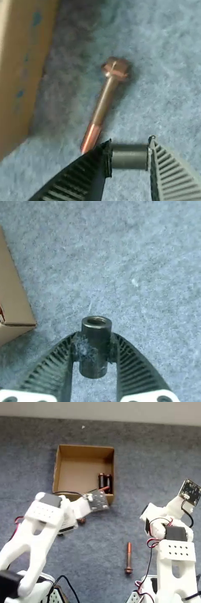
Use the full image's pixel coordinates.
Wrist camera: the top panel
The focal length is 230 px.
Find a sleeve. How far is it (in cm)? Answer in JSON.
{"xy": [129, 158], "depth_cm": 11.5}
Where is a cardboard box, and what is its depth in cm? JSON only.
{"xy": [8, 64], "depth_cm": 12.0}
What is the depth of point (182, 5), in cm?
13.8
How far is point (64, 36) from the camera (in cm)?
15.4
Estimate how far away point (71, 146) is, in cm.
17.9
